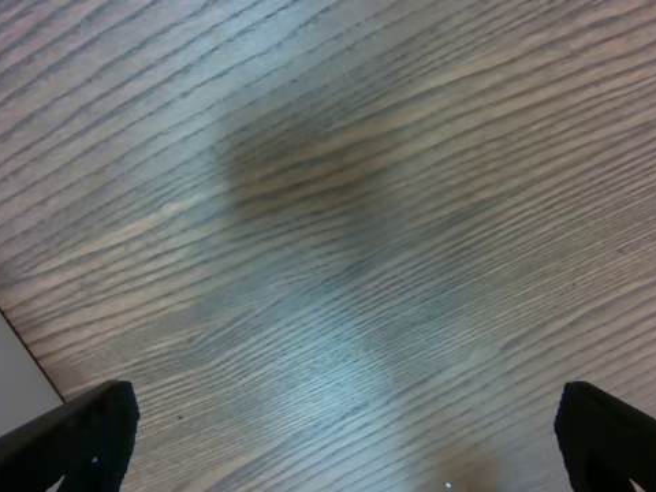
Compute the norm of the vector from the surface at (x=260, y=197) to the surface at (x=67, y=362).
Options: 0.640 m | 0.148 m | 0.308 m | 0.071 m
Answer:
0.148 m
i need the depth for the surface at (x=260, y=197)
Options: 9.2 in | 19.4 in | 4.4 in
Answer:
9.2 in
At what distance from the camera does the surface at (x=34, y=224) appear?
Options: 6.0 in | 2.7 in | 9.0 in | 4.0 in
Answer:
9.0 in
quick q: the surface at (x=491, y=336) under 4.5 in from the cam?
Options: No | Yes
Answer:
No
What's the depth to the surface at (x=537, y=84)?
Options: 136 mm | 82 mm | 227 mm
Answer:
227 mm
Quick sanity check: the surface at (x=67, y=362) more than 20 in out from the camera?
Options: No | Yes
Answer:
No
